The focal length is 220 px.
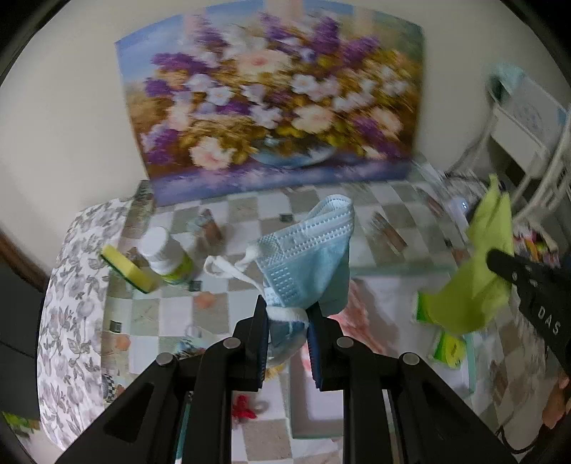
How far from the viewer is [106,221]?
1.433 ft

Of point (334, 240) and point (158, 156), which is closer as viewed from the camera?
point (334, 240)

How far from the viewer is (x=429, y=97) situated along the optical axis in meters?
0.376

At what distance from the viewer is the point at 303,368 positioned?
26.6cm

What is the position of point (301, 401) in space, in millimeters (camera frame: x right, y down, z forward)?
(23, 211, 242)

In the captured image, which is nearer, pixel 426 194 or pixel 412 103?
pixel 412 103

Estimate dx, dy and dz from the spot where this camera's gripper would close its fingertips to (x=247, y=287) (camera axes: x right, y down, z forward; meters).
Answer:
(-0.058, 0.033, 0.211)

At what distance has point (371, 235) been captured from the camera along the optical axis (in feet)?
1.266

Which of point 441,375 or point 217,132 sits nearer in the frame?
point 441,375

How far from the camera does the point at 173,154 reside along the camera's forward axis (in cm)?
37.3

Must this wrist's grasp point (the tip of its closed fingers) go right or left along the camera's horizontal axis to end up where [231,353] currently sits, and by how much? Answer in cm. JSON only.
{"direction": "left", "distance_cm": 2.0}

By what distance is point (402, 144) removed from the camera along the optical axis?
1.347 ft

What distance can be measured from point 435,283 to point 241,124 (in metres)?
0.460

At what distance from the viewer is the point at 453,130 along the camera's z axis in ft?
1.441

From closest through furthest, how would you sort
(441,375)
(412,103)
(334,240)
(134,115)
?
(334,240) < (441,375) < (134,115) < (412,103)

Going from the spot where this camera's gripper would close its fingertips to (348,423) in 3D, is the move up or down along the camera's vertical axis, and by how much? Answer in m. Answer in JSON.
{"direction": "down", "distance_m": 0.016}

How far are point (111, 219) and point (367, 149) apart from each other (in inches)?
25.48

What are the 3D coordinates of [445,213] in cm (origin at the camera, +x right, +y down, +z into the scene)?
(38.5, -7.5, 41.5)

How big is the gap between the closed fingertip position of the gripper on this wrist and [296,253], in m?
0.043

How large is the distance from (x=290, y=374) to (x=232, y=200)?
348 mm

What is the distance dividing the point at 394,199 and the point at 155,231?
18.40 inches

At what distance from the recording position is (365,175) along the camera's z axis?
18.10 inches

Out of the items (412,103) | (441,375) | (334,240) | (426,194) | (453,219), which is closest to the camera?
(334,240)

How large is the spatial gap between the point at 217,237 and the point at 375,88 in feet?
1.411

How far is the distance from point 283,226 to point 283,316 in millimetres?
310

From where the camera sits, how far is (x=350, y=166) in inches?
17.47

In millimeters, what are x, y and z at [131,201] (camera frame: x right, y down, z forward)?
(-404, -116, 469)
